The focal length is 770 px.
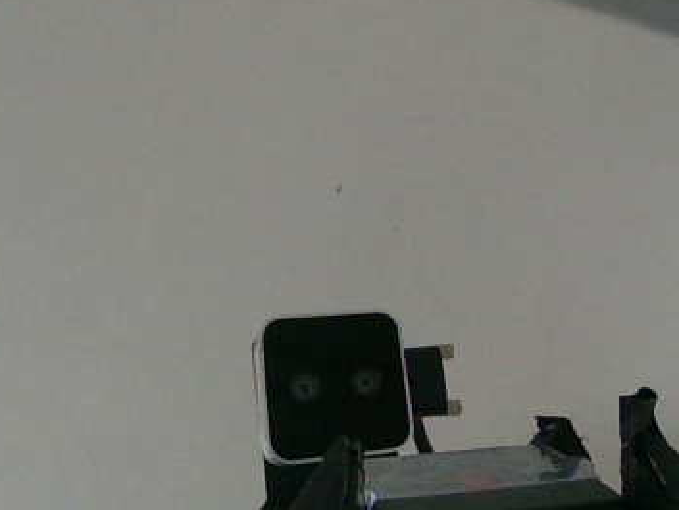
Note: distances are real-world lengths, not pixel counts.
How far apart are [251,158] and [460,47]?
23.3 cm

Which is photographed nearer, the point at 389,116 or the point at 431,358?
the point at 431,358

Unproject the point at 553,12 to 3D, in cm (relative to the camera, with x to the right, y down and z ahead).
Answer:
(20.9, -23.7, 73.7)

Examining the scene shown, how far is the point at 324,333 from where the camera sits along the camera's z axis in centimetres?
21.5

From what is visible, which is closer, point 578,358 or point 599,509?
point 599,509

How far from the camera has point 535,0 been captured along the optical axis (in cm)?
73.8

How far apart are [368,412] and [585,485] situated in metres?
0.121

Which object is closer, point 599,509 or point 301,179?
point 599,509

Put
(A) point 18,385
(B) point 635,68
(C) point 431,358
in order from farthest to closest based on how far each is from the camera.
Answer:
(A) point 18,385 → (B) point 635,68 → (C) point 431,358

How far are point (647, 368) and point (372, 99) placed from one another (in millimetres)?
385

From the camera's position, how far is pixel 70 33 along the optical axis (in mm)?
778

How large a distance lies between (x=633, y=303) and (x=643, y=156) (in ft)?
0.478

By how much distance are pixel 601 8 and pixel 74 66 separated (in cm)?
52.0

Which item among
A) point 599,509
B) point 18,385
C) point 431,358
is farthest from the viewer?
point 18,385

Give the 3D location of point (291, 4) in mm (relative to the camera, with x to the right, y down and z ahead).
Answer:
(-45, -243, 757)

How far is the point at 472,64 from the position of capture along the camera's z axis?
0.746 meters

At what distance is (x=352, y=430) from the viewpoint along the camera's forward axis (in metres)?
0.210

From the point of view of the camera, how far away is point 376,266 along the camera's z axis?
76.4 centimetres

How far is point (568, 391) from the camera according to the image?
29.70 inches

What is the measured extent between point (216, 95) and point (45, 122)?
0.567ft

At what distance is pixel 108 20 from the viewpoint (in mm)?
774

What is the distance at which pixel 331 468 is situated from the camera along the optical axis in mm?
92

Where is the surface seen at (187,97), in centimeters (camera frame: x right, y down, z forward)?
(-14.8, -15.5, 77.1)
